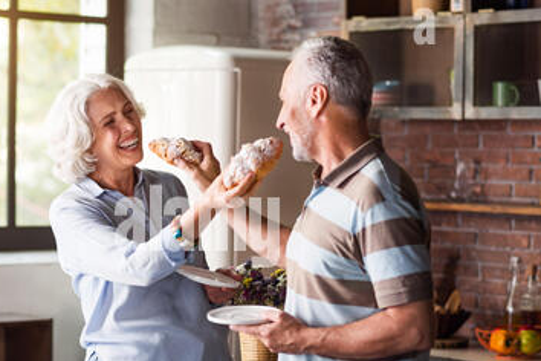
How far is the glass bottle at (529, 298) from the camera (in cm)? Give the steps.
Edge pixels: (531, 264), (531, 325)
Actual size ~ 24.9 cm
Apparent size = 325 - 264 = 61 px
Focal length ~ 1060 px
Depth = focal length * actual size / apparent size = 1060 * 24.9 / 61 = 432.7 cm
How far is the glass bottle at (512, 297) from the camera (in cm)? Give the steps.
Edge pixels: (516, 255), (509, 328)
Actual size ~ 30.8 cm
Apparent size = sqrt((516 - 509)**2 + (328 - 255)**2) = 73 px
Depth = focal length * actual size / apparent size = 1060 * 30.8 / 73 = 447.2 cm
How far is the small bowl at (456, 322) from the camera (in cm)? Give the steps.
Edge pixels: (436, 316), (471, 316)
Actual size ~ 14.4 cm
Apparent size = 471 - 436 = 35 px
Depth = focal length * actual size / apparent size = 1060 * 14.4 / 35 = 436.1 cm
